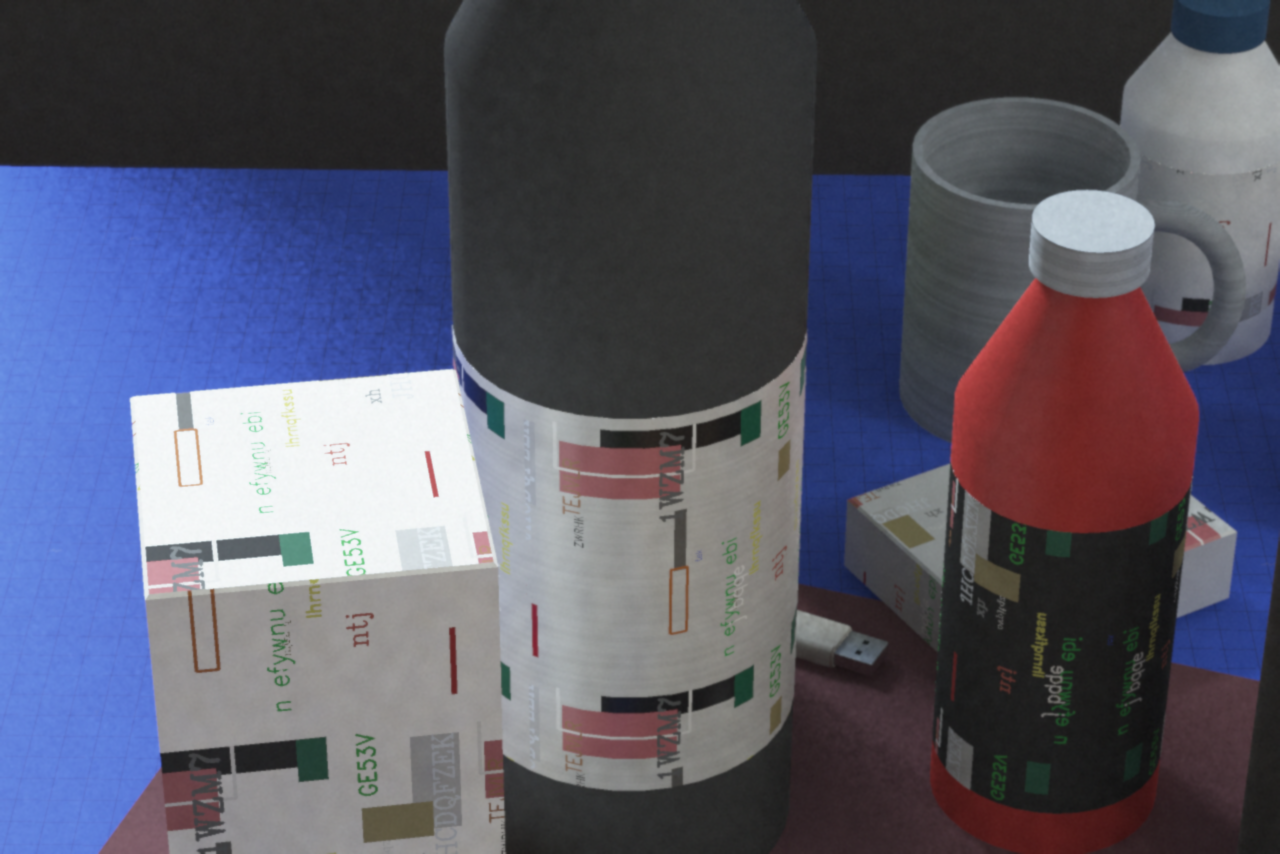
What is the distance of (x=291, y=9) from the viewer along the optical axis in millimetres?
1367

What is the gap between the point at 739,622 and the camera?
2.826 ft

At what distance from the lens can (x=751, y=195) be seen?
2.599 feet

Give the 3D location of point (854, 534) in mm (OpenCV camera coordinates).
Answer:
(64, 32, 1015)

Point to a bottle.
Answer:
(1211, 160)

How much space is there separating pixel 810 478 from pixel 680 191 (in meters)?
0.299

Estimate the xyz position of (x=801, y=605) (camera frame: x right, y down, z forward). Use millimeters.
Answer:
(48, 53, 1011)

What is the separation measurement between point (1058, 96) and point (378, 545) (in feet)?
2.396

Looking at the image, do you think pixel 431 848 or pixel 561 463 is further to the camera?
pixel 561 463

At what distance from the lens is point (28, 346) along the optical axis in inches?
44.49

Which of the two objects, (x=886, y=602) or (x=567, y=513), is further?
(x=886, y=602)

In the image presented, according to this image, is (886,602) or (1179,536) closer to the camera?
(1179,536)

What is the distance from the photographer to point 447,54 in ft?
2.628

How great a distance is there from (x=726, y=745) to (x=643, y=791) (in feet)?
0.080

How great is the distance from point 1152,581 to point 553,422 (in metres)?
0.167

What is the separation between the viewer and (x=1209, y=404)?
1104 mm

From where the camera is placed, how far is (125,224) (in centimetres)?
119.5

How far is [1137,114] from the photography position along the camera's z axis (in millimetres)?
1089
